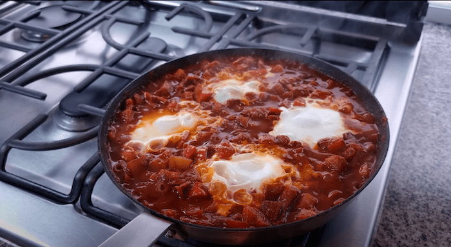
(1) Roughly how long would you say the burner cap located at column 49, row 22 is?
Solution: 8.8 centimetres
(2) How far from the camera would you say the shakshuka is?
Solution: 57.6 centimetres
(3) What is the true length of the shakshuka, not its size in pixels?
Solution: 26.5 centimetres
